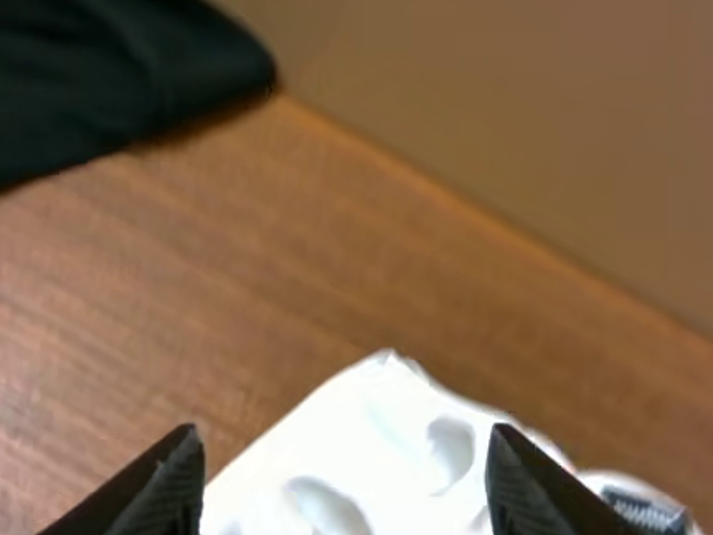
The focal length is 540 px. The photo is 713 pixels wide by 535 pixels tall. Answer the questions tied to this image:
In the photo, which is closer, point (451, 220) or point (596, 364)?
point (596, 364)

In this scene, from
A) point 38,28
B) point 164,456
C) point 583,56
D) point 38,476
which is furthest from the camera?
point 38,28

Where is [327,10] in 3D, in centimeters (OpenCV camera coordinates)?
(-1.2, -10.3, 21.3)

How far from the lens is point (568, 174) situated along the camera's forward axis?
218 mm

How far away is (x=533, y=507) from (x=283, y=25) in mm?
212

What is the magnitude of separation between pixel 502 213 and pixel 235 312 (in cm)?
13.1

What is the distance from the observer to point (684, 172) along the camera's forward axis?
7.82 inches

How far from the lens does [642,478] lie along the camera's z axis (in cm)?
19.2

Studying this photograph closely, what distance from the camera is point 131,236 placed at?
185 millimetres

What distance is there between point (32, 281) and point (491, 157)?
17.7 cm

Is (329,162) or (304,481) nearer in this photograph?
(304,481)

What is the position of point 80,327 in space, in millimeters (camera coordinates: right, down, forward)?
(-83, 18, 159)

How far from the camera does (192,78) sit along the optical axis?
0.724 ft

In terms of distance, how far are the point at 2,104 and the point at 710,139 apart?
0.251 metres

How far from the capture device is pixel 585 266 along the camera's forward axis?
0.804 feet

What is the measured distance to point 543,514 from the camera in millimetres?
69

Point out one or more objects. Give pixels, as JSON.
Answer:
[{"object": "white cloth", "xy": [375, 435]}]

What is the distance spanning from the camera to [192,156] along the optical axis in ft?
0.717
